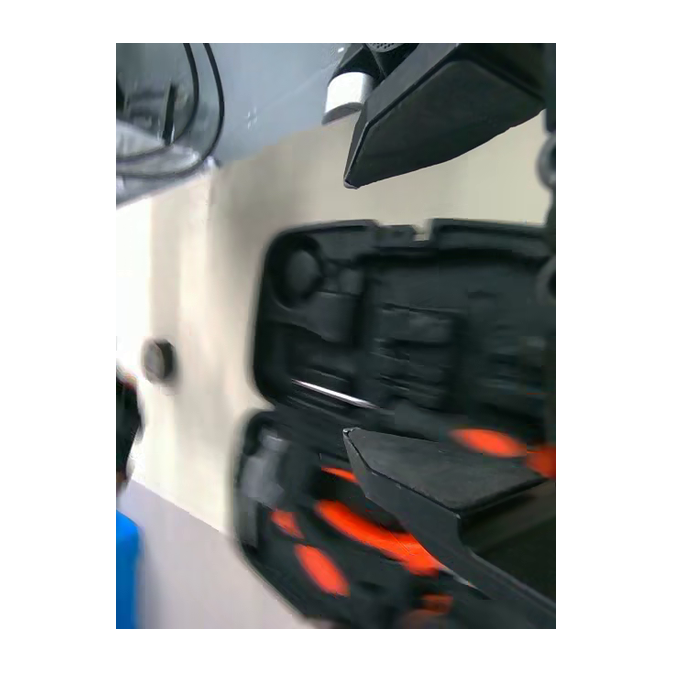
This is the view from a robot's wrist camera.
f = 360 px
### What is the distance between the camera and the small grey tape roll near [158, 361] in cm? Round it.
43 centimetres

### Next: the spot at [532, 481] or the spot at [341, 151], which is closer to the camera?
the spot at [532, 481]

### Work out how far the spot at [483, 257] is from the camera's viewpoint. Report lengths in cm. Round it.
20 centimetres

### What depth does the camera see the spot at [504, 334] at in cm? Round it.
19 centimetres

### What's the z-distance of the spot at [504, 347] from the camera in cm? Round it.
19 centimetres

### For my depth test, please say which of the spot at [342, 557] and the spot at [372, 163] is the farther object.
the spot at [342, 557]

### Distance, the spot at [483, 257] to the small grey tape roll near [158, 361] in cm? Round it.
38 centimetres

